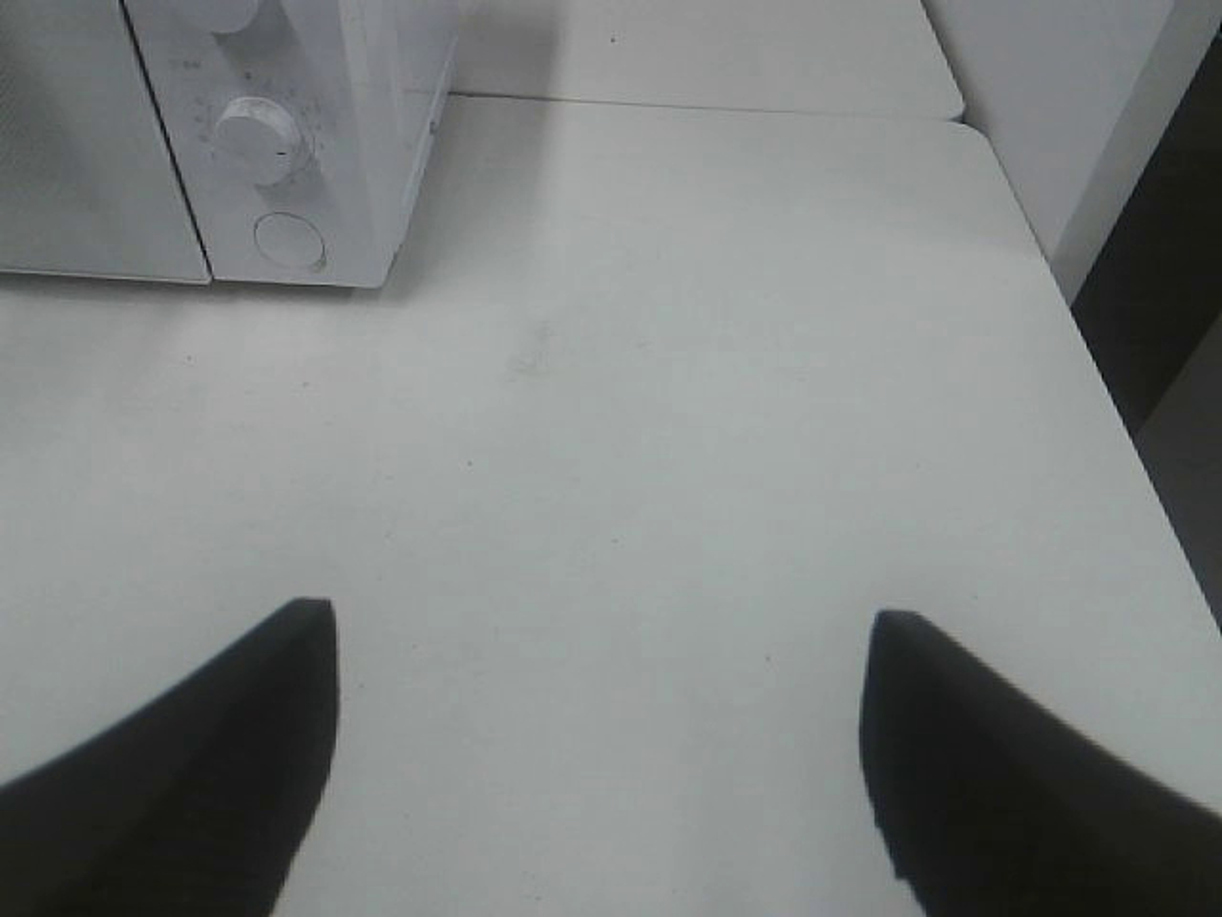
(1) how wide the round button at 291,243 is?
A: 230 millimetres
B: 66 millimetres
C: 123 millimetres
D: 35 millimetres
Solution: D: 35 millimetres
